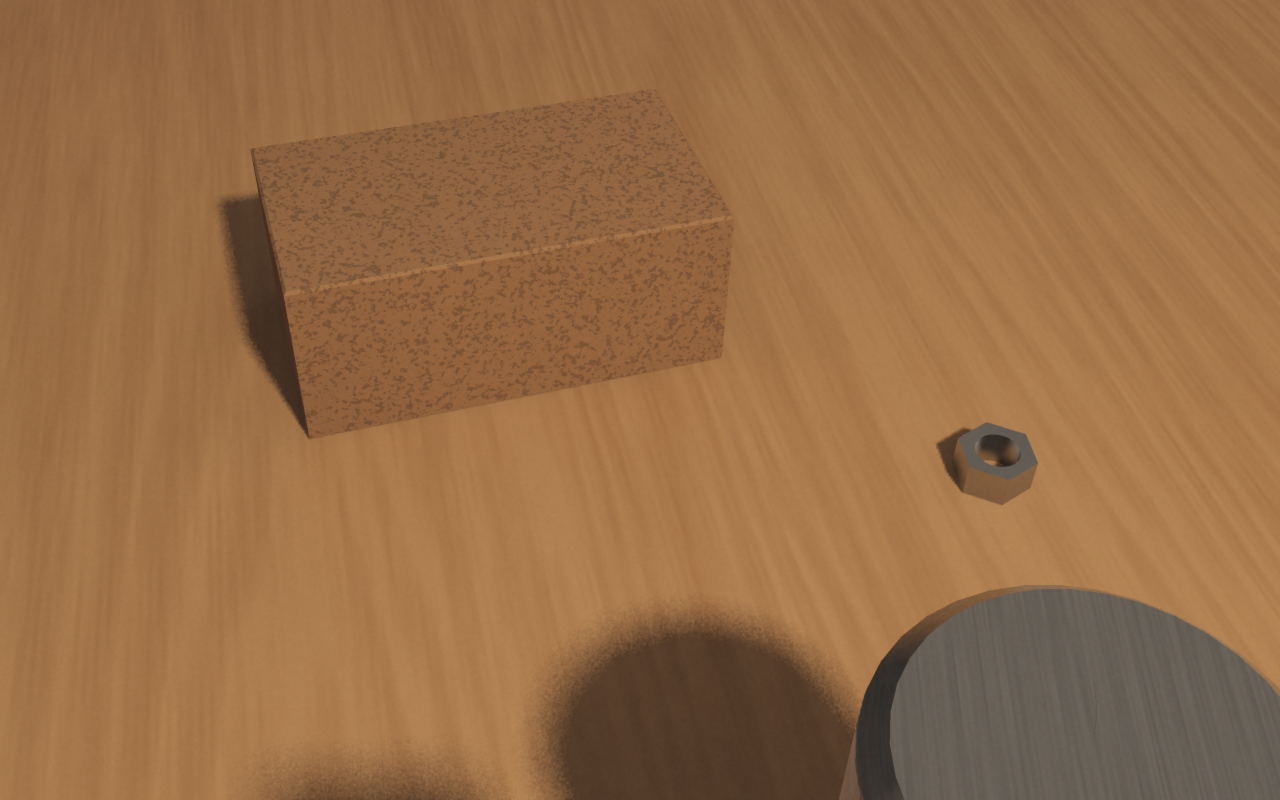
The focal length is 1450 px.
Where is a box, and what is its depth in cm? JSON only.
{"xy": [492, 257], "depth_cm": 38.1}
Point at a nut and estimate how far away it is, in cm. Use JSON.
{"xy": [999, 451], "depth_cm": 40.3}
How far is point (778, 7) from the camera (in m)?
0.59
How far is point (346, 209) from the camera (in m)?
0.39
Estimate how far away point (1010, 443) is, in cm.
39.9
